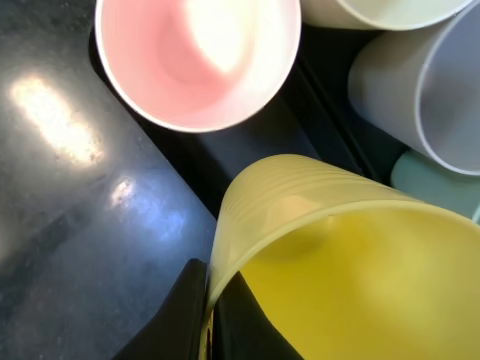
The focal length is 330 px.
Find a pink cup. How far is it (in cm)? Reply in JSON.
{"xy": [198, 54], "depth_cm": 19.9}
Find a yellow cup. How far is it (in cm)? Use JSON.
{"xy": [383, 280], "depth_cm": 12.3}
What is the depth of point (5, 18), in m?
0.193
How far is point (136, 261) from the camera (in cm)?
24.5
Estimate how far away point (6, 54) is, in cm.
19.8
